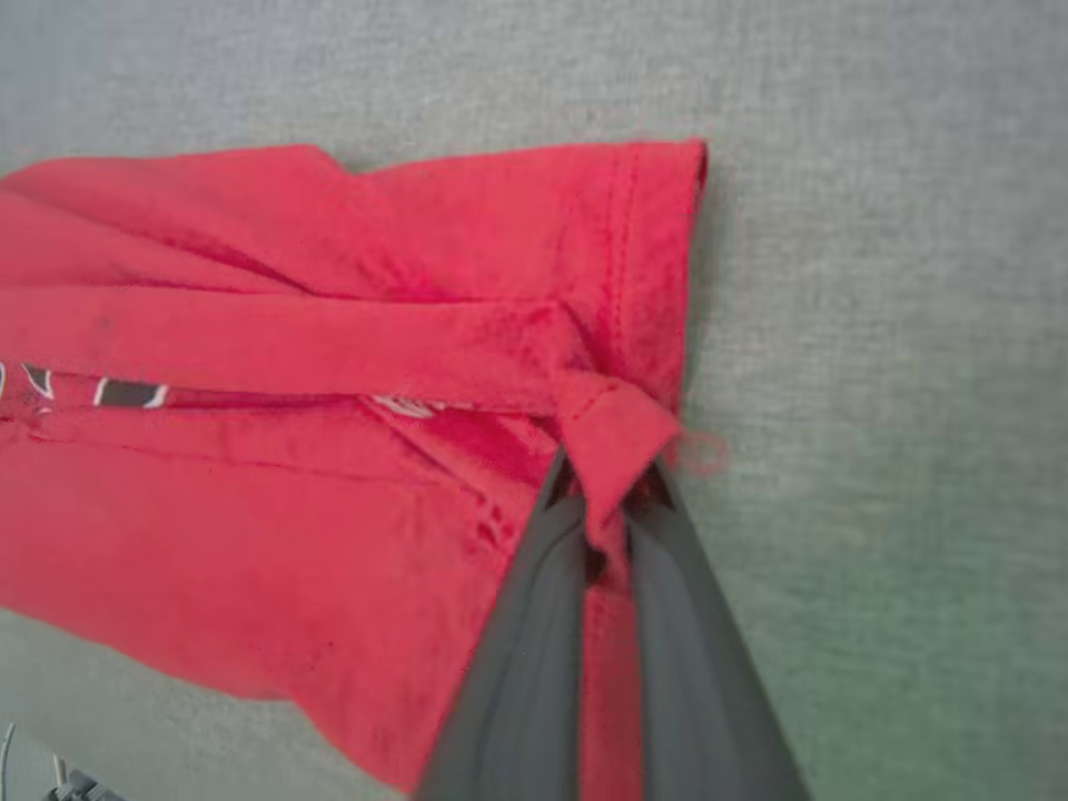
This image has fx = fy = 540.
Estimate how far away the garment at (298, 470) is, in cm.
13.0
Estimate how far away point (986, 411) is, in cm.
9.3
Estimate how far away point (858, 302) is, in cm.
10.1
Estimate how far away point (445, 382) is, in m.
0.111
